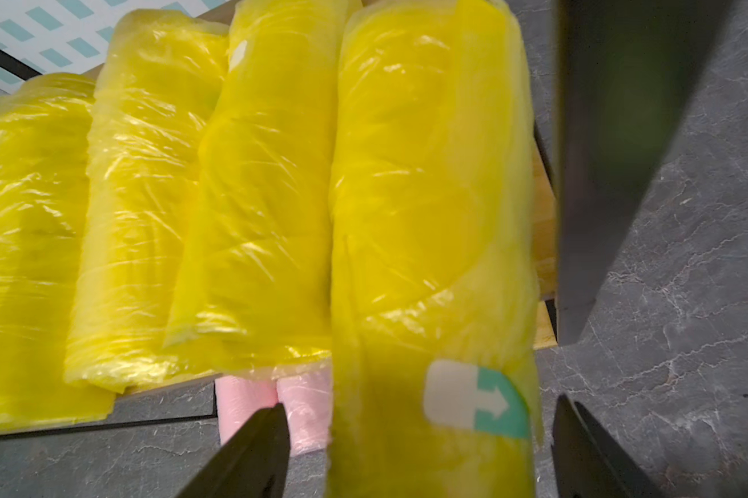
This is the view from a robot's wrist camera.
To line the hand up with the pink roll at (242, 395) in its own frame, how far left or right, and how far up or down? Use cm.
Left: 12.4 centimetres, down: 13.8 centimetres
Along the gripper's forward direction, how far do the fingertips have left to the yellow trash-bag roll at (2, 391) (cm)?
About 2.6 centimetres
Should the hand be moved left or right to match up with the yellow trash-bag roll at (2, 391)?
Left
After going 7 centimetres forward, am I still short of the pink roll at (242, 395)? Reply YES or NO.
YES
